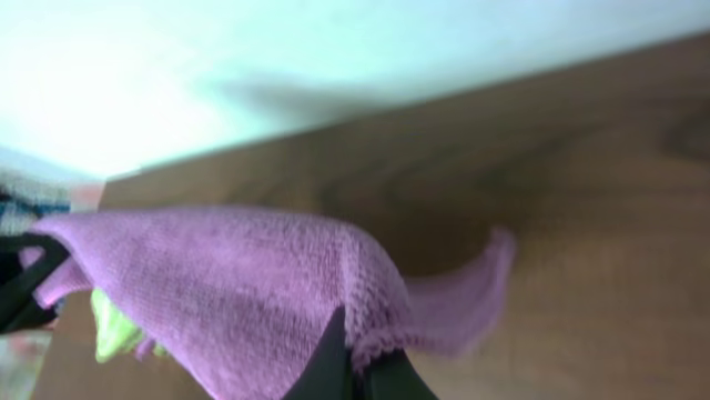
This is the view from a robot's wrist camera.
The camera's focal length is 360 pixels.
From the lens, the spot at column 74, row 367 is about 67.8 cm away.
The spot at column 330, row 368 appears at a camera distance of 6.1 cm.
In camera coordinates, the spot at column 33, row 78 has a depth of 55.5 cm.
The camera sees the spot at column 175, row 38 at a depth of 42.8 cm.
